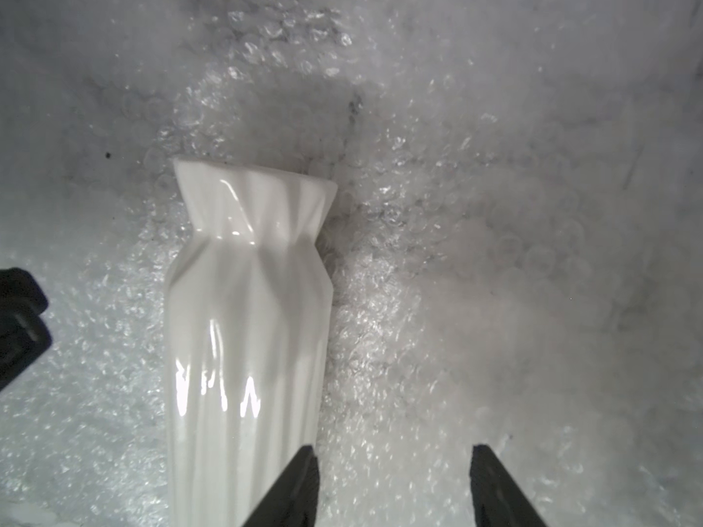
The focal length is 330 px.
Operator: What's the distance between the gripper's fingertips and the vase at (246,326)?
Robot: 67 millimetres.
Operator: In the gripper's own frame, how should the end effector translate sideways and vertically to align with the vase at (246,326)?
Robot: 53 millimetres to the left / 24 millimetres up.
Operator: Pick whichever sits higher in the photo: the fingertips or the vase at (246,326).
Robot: The vase at (246,326).
